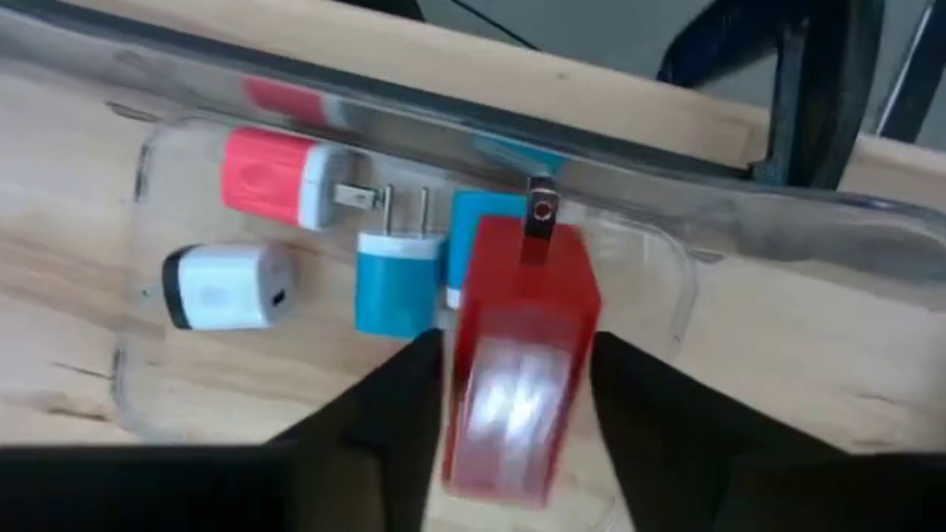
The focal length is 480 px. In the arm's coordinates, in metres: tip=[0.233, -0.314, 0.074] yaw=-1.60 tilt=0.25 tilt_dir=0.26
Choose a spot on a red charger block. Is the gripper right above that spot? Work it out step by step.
Red charger block: at (529, 309)
Where the gripper would land: (518, 350)
Error right in the picture: about 0.002 m
Error up in the picture: about 0.013 m
Picture right, in the arm's axes = (cos(yaw), sin(yaw)) = (cos(-1.60), sin(-1.60)) = (-0.029, -1.000)
Picture up, in the arm's axes = (-sin(yaw), cos(yaw)) = (1.000, -0.029)
Move = error right * picture right + error up * picture up = 0.002 * (-0.029, -1.000) + 0.013 * (1.000, -0.029) = (0.013, -0.002) m
Target = tip + move = (0.233, -0.314) + (0.013, -0.002) = (0.246, -0.316) m
Length of the move = sqrt(0.013^2 + (-0.002)^2) = 0.013 m
Lined up (within 0.02 m)? 0.013 < 0.02, so yes
